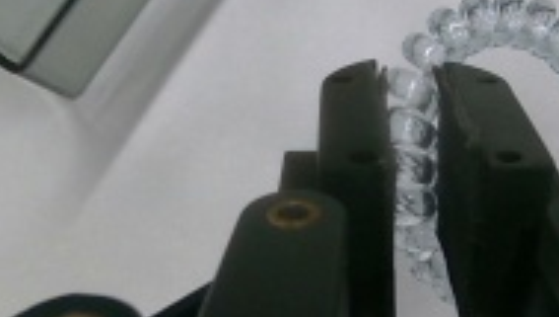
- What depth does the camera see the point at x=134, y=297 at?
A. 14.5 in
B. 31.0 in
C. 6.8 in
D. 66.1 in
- C
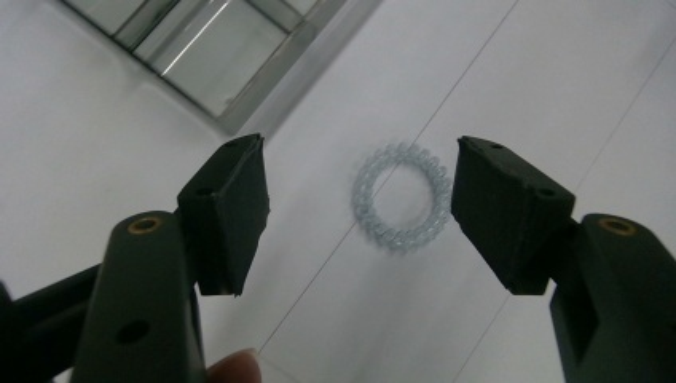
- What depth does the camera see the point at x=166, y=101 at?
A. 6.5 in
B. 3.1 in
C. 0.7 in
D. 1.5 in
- A
